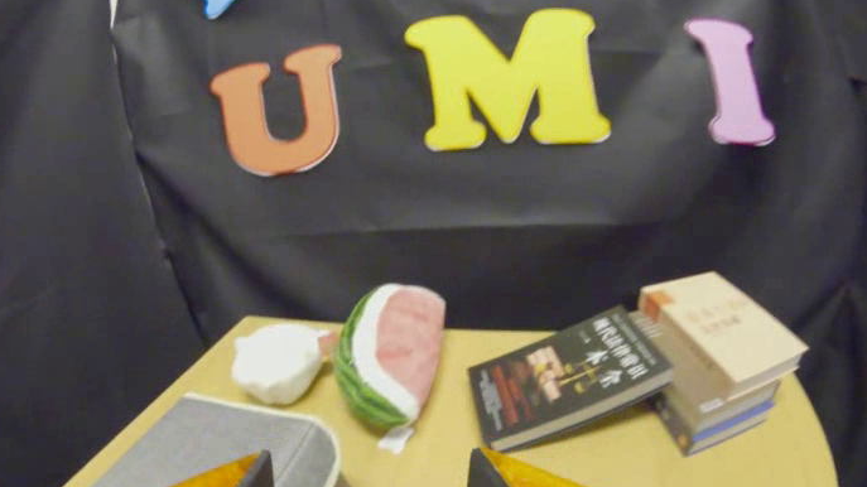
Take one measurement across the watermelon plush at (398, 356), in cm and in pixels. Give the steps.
Actual size ≈ 14.1 cm
Opposite edges: (339, 342), (435, 366)
Size in pixels = √((435 - 339)² + (366 - 342)²) = 99 px
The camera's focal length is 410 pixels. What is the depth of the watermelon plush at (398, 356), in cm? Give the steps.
Distance from the camera = focal length · actual size / size in pixels = 410 · 14.1 / 99 = 58.4 cm
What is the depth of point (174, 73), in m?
0.81
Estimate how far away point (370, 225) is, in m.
0.84
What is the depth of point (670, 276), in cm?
68.2
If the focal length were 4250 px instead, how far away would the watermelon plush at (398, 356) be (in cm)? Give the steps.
Distance from the camera = focal length · actual size / size in pixels = 4250 · 14.1 / 99 = 605.3 cm
